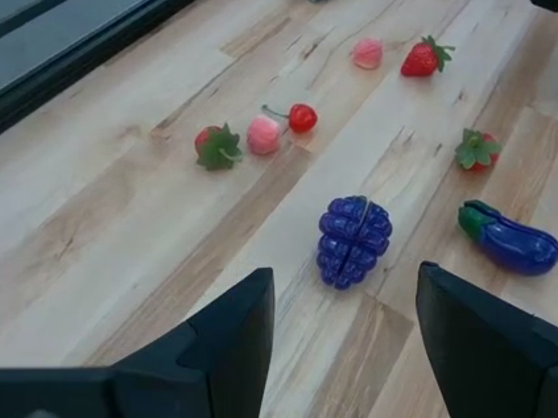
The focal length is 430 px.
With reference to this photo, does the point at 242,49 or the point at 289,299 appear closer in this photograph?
the point at 289,299

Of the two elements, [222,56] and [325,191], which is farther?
[222,56]

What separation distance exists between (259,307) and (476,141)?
1.029 feet

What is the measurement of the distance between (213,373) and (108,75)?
0.405 m

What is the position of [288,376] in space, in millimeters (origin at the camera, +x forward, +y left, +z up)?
(268, -6, -105)

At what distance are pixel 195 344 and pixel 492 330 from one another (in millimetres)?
48

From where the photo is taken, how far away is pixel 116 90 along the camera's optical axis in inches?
15.62

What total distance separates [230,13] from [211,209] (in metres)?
0.249

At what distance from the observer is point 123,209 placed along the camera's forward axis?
0.330m

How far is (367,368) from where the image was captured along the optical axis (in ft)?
0.890

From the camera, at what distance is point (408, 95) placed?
0.407 metres

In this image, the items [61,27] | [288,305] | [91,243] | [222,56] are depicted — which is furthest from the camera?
[61,27]

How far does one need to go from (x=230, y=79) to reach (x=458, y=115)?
21.9 cm

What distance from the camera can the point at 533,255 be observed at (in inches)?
11.27

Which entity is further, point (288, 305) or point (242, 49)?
point (242, 49)

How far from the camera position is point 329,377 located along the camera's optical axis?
0.879 feet

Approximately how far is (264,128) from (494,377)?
0.299 meters

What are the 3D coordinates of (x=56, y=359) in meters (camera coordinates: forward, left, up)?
(0.271, 0.138, -0.093)

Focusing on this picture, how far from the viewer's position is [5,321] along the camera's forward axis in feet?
0.927

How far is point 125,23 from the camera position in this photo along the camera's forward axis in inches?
16.71

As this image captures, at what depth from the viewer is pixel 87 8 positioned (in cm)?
182.9

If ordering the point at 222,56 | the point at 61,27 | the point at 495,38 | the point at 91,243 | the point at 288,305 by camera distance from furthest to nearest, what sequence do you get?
the point at 61,27 → the point at 495,38 → the point at 222,56 → the point at 91,243 → the point at 288,305

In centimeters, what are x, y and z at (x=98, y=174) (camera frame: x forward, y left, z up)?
(34.6, 14.3, 2.7)
